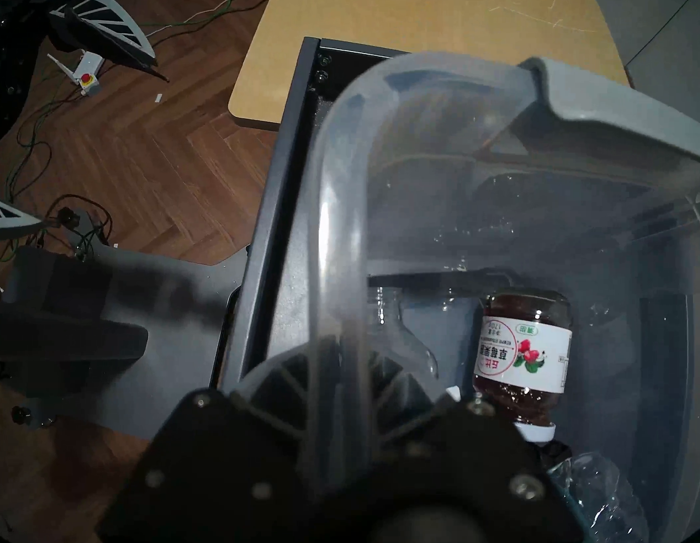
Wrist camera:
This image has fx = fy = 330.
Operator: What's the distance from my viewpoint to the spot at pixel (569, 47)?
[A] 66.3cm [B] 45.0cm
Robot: B
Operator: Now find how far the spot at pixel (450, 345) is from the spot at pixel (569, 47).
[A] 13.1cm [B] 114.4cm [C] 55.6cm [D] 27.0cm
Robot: C
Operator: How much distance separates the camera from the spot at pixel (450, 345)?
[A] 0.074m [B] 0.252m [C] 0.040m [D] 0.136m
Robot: B
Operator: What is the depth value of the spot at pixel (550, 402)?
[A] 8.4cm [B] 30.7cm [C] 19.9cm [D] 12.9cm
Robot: C
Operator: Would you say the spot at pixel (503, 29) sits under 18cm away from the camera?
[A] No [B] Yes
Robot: A
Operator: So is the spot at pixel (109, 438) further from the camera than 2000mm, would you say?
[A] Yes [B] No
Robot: B
